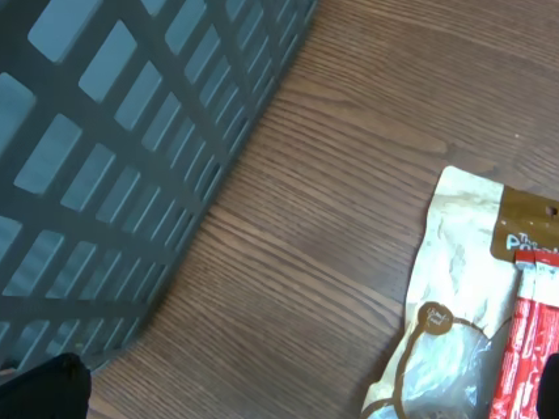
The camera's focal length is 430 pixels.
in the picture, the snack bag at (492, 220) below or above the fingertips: above
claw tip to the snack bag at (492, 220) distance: 23.8 cm
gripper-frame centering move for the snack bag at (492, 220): right 12.8 cm, down 5.0 cm
